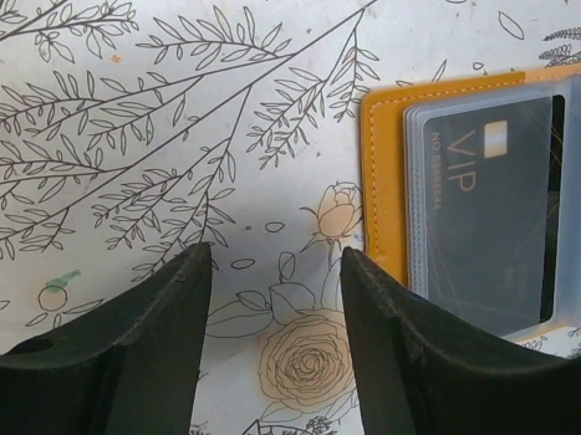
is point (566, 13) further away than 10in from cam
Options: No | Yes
No
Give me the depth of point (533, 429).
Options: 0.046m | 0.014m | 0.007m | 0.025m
0.046m
